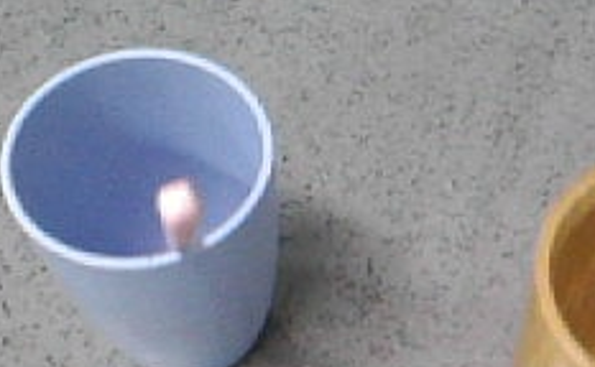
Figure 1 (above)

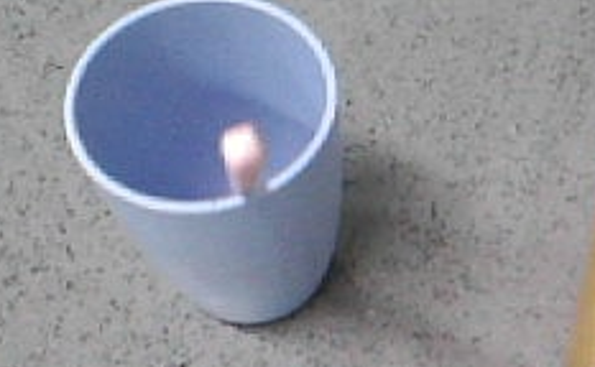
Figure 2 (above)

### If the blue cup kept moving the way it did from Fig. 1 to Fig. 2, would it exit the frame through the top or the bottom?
the top

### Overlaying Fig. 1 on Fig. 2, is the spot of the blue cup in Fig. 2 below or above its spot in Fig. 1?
above

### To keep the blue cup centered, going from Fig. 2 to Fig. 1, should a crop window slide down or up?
down

